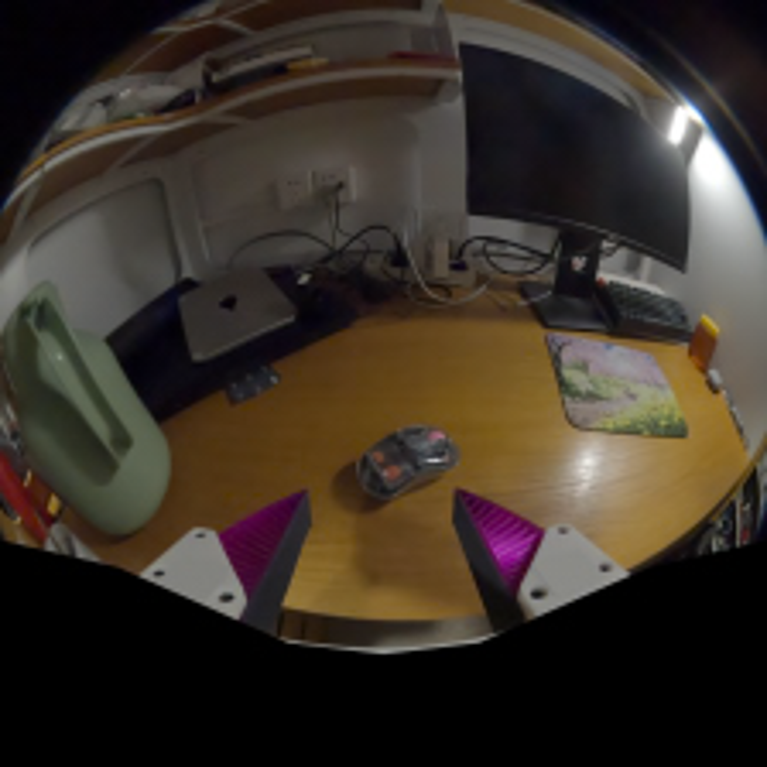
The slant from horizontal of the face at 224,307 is 8°.
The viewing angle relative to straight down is 48°.
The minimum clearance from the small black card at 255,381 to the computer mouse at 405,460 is 18 cm.
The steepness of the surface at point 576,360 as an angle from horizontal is 1°.
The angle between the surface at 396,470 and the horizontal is 14°.
